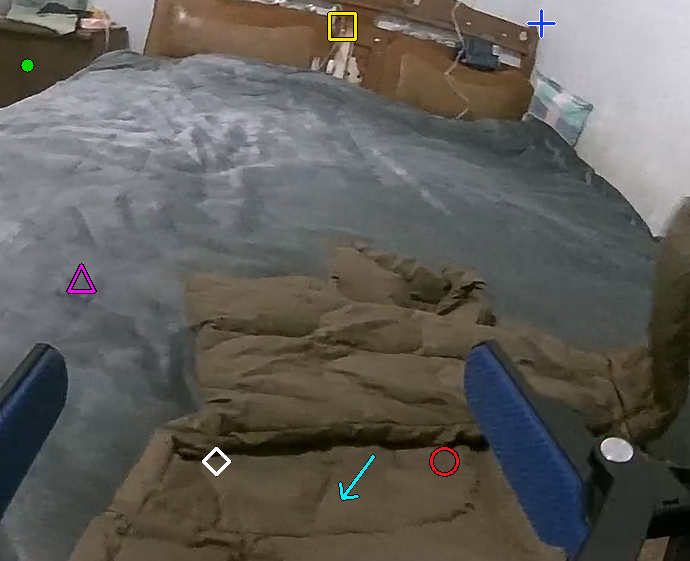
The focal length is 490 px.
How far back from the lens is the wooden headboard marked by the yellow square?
187.4 centimetres

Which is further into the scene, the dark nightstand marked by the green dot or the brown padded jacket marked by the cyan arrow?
the dark nightstand

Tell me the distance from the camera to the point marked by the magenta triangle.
43.8 centimetres

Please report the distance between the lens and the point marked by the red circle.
35.9 centimetres

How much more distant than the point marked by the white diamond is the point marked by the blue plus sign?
164.4 centimetres

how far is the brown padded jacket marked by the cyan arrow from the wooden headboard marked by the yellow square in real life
198.1 centimetres

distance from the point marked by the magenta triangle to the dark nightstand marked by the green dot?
164.0 centimetres

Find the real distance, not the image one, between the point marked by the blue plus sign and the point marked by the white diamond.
234.4 centimetres

